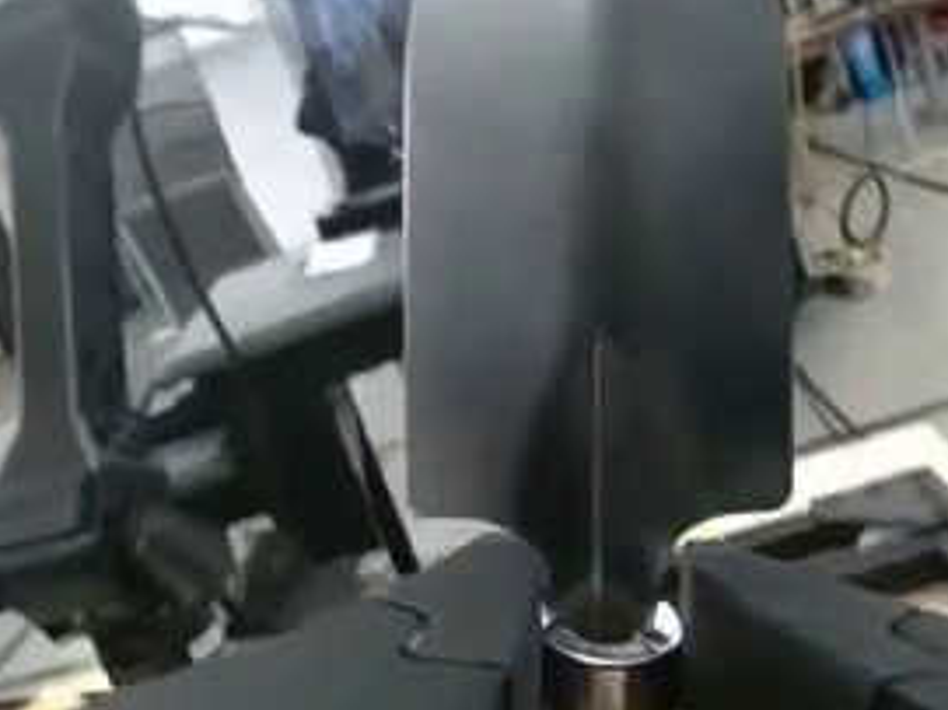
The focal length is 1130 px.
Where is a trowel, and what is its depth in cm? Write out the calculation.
Position in the image: (596, 288)
Edges: (411, 391), (788, 391)
Apparent size = 788 - 411 = 377 px
Physical size: about 3.5 cm
Distance from the camera = focal length * physical size / apparent size = 1130 * 3.5 / 377 = 10.5 cm
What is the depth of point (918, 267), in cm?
393.8
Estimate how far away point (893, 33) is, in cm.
519.6
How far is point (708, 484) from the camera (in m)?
0.097
